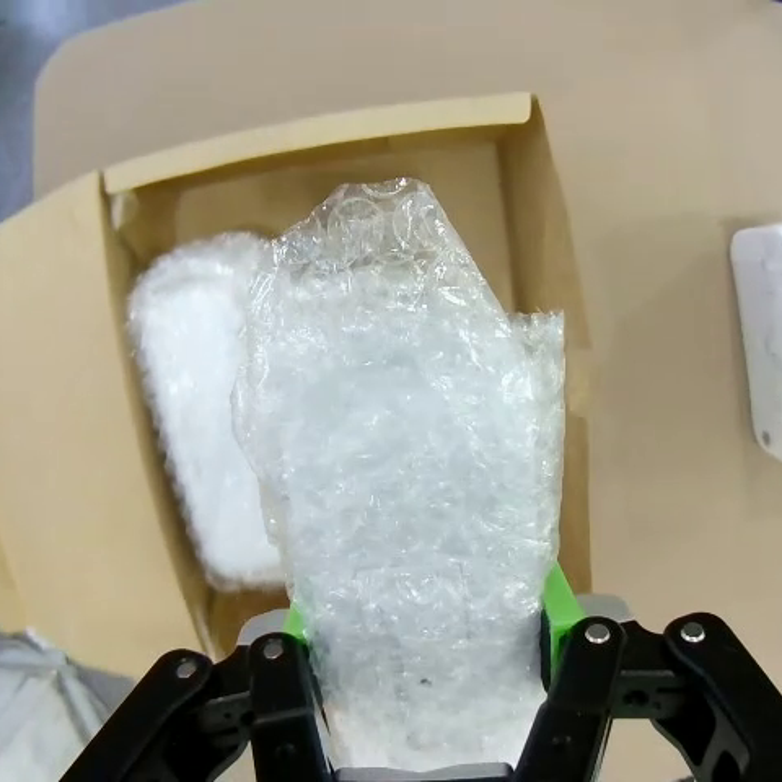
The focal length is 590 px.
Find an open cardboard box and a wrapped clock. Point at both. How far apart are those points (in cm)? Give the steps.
Open cardboard box: pixel (543, 279), depth ≈ 26.0 cm
Wrapped clock: pixel (404, 471), depth ≈ 10.3 cm
Gap across the image ≈ 8.8 cm
Depth gap = 26.0 − 10.3 = 15.7 cm
Distance = √(gap across the image² + depth gap²) = √(8.8² + 15.7²) = 18.0 cm
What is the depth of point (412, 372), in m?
0.100
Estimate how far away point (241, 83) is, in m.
0.283
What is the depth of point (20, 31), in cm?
100.7
